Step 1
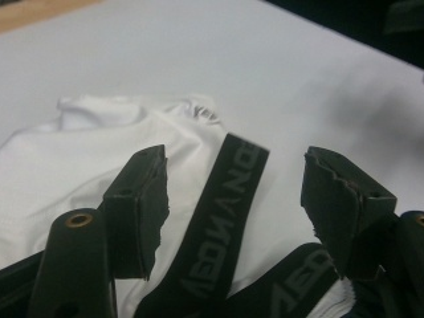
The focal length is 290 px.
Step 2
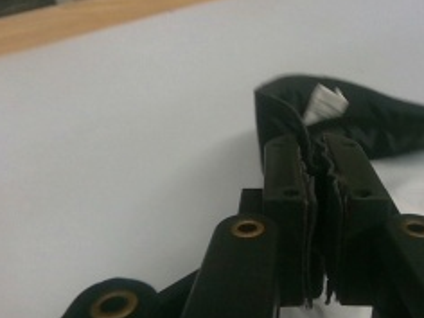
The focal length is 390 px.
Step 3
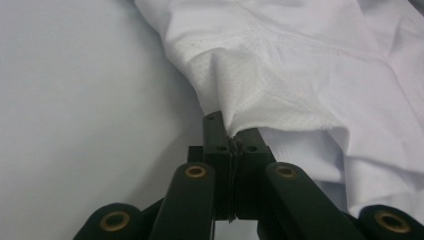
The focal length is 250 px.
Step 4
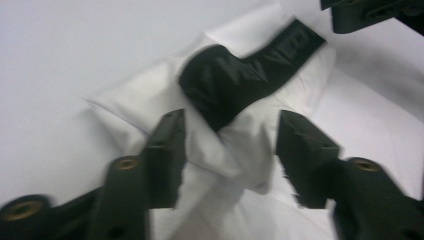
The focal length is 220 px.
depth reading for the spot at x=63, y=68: 15.1 cm
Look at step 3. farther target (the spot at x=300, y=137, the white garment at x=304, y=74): The white garment at x=304, y=74
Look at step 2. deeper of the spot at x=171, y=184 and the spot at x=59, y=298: The spot at x=171, y=184
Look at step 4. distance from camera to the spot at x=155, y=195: 7.5 cm
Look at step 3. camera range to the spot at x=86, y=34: 15.8 cm
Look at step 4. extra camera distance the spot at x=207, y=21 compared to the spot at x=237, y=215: 9.1 cm
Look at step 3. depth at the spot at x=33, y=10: 15.5 cm
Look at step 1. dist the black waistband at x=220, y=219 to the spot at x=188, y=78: 17.8 cm
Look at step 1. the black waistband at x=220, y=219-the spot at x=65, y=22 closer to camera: The black waistband at x=220, y=219
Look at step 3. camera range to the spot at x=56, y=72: 14.1 cm
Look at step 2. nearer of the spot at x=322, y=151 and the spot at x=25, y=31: The spot at x=322, y=151
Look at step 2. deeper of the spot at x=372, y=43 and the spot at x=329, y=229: The spot at x=372, y=43
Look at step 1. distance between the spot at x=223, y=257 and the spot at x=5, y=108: 22.6 cm
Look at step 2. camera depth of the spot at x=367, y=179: 8.2 cm
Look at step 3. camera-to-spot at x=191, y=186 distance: 6.6 cm
